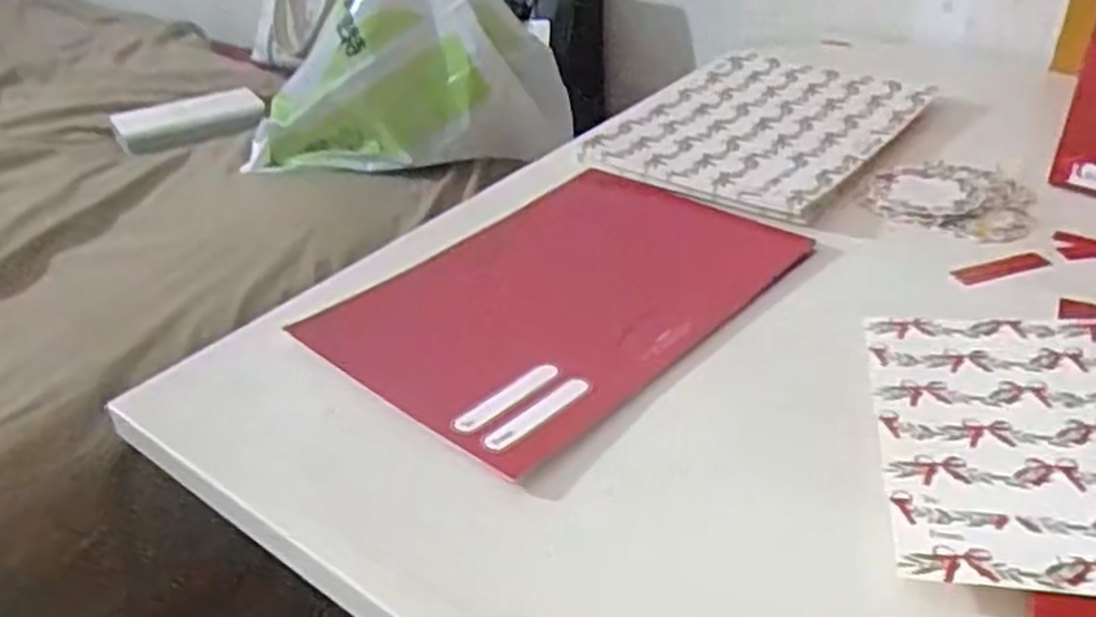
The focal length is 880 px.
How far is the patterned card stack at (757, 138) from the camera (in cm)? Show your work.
Opposite edges: (579, 158), (933, 87)
Real span ≈ 27.1 cm
Span in the image = √((933 - 579)² + (158 - 87)²) = 361 px
Depth = focal length · real span / span in the image = 880 · 27.1 / 361 = 66.1 cm
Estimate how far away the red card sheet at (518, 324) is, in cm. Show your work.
Opposite edges: (289, 330), (810, 241)
Real span ≈ 29.7 cm
Span in the image = √((810 - 289)² + (330 - 241)²) = 529 px
Depth = focal length · real span / span in the image = 880 · 29.7 / 529 = 49.4 cm
